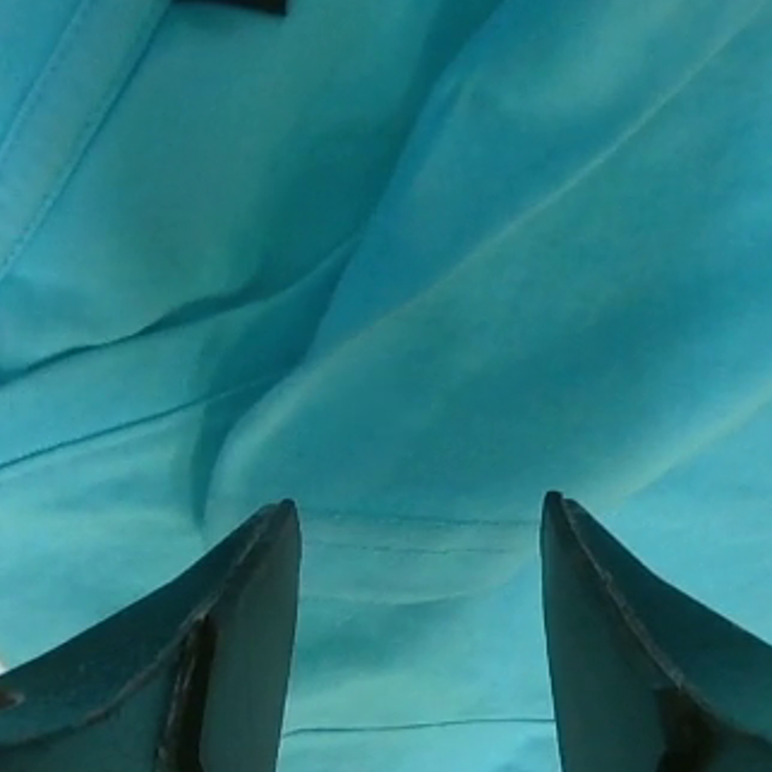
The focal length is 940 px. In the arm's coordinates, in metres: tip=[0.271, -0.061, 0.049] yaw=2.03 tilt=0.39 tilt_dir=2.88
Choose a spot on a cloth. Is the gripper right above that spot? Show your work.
Cloth: pixel (703, 181)
Where the gripper would land: (375, 423)
Error right in the picture ≈ 0.060 m
Error up in the picture ≈ 0.041 m
Picture right, in the arm's axes = (cos(yaw), sin(yaw)) = (cos(2.03), sin(2.03)) = (-0.443, 0.896)
Picture up, in the arm's axes = (-sin(yaw), cos(yaw)) = (-0.896, -0.443)
Move = error right * picture right + error up * picture up = 0.060 * (-0.443, 0.896) + 0.041 * (-0.896, -0.443) = (-0.063, 0.036) m
Target = tip + move = (0.271, -0.061) + (-0.063, 0.036) = (0.208, -0.025) m
Distance to move = sqrt((-0.063)^2 + 0.036^2) = 0.073 m
Lined up (within 0.02 m)? 0.073 >= 0.02, so no
